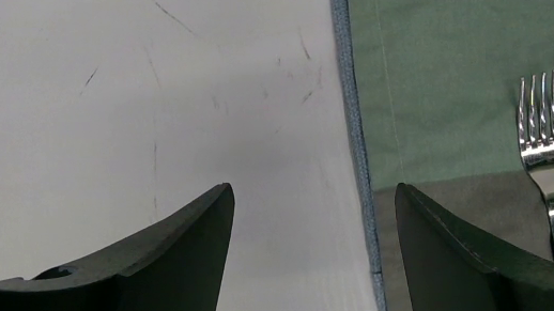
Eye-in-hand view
The fork at 539,139 is positioned to the gripper's right.
To be level with the fork at 539,139, the gripper must still advance 8.4 cm.
